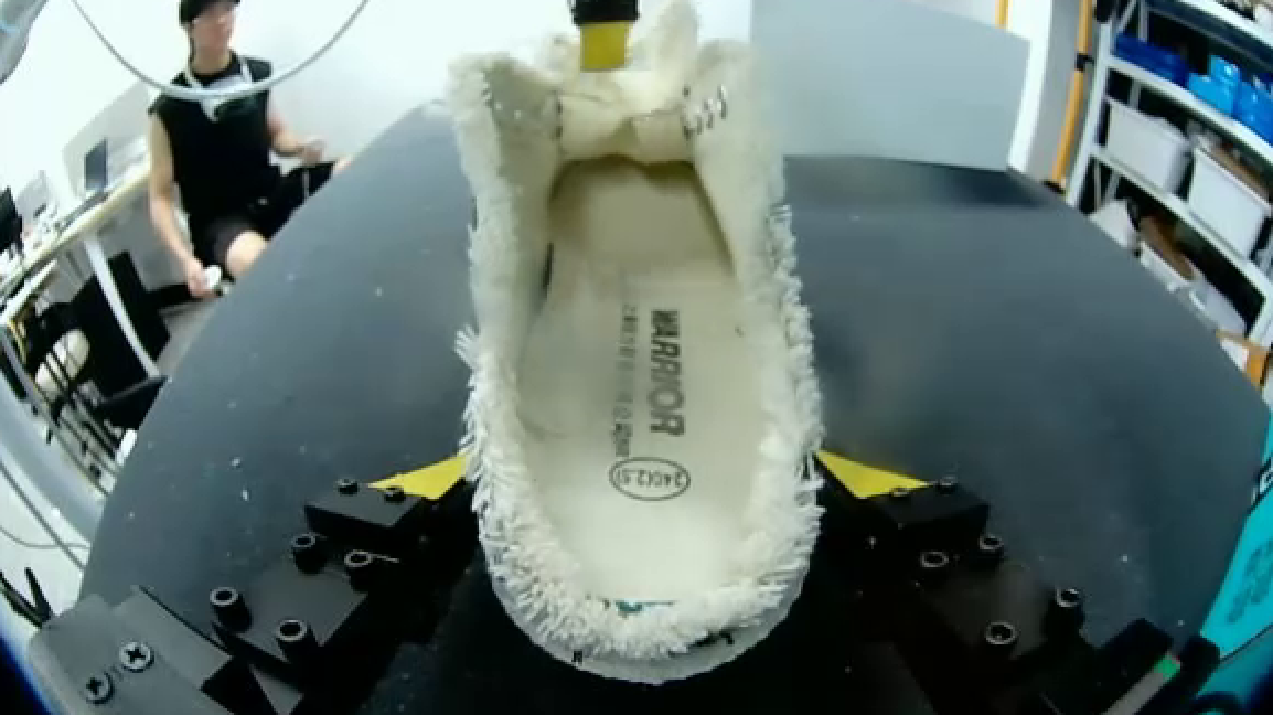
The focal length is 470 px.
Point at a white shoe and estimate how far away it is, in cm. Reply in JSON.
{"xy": [643, 413], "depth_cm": 11.1}
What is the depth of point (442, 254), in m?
0.23
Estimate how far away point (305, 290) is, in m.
0.20
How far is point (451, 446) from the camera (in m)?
0.13
